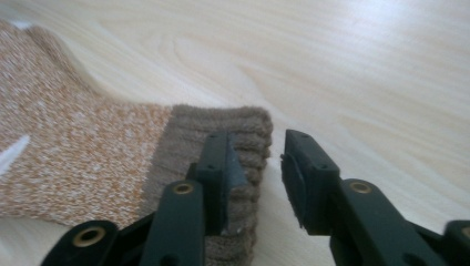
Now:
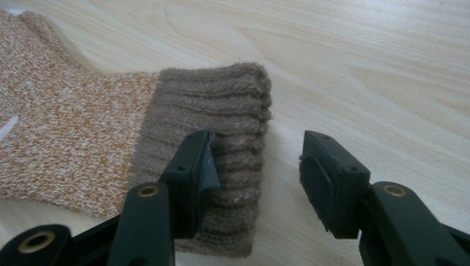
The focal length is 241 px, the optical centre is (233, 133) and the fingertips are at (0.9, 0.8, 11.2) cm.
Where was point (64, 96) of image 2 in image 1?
[77, 120]
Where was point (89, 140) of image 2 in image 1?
[101, 164]
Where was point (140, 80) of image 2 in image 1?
[153, 112]
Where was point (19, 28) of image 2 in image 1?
[27, 44]
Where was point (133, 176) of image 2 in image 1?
[145, 203]
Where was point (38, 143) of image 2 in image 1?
[50, 164]
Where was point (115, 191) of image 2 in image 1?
[127, 215]
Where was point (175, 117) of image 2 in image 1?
[185, 149]
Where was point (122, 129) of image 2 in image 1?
[134, 156]
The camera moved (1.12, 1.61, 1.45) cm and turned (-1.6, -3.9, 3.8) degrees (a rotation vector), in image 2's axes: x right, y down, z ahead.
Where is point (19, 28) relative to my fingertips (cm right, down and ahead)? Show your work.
In image 1: (27, 44)
Lens distortion: small
Corrected for the turn = (27, 44) rotated by (1.6, 3.9, -3.8) degrees = (47, 54)
Parallax in x = 47 - 19 = 28 px
Pixels from centre = 47 - 233 = -186 px
Depth = (focal length * move right - pixels from centre * move ahead) / parallax = (241 * 1.12 - (-186) * 1.45) / 28 = (269.92 - (-269.7)) / 28 = 539.62 / 28 = 19.3 cm
Right of the camera ≈ -17.3 cm
Down from the camera ≈ -8.5 cm
Offset = (right, down, depth) - fingertips = (-17.3, -8.5, 19.3) - (0.9, 0.8, 11.2) = (-18.2, -9.3, 8.1) cm
Would closing now pinch that exact spot? no
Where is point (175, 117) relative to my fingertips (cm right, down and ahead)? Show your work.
In image 1: (185, 149)
Lens distortion: small
Corrected for the turn = (185, 149) rotated by (1.6, 3.9, -3.8) degrees = (203, 145)
Parallax in x = 203 - 175 = 28 px
Pixels from centre = 203 - 233 = -30 px
Depth = (focal length * move right - pixels from centre * move ahead) / parallax = (241 * 1.12 - (-30) * 1.45) / 28 = (269.92 - (-43.5)) / 28 = 313.42 / 28 = 11.2 cm
Right of the camera = (x - centre x) * depth / focal length = (175 - 233) * 11.2 / 241 = -2.7 cm
Down from the camera = (y - centre y) * depth / focal length = (117 - 133) * 11.2 / 241 = -0.7 cm
Offset = (right, down, depth) - fingertips = (-2.7, -0.7, 11.2) - (0.9, 0.8, 11.2) = (-3.6, -1.5, 0.0) cm
Would closing now pinch that exact spot? maybe
